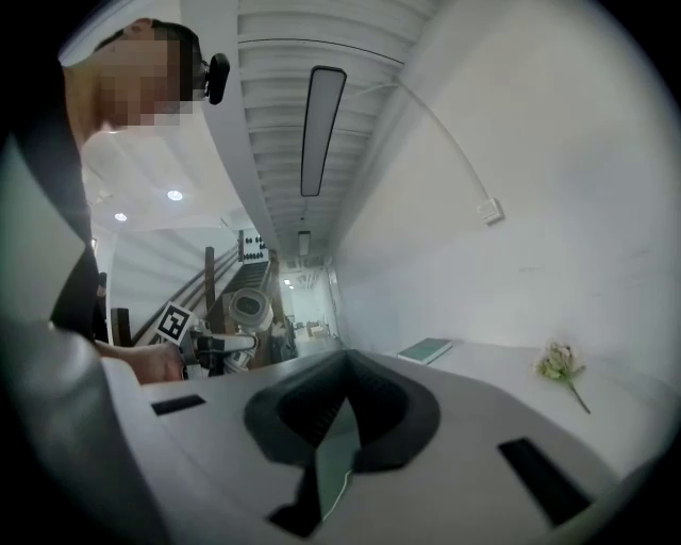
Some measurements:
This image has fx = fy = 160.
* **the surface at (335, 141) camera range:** 136 centimeters
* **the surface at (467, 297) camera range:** 70 centimeters
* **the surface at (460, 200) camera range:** 67 centimeters
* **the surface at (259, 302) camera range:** 26 centimeters
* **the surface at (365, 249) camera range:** 187 centimeters
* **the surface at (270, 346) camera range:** 218 centimeters
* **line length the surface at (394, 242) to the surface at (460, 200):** 66 centimeters
